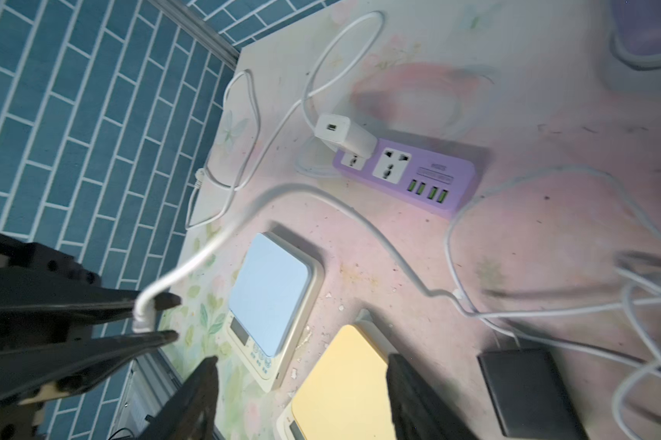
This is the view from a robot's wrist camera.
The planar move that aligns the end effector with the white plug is 44 mm to the right and 41 mm up.
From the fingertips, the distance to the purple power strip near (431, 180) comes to 230 mm.
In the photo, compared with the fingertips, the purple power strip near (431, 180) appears higher.
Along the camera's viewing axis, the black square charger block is 182 mm out.
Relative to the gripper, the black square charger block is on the right.
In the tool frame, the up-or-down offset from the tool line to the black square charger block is 106 mm down.
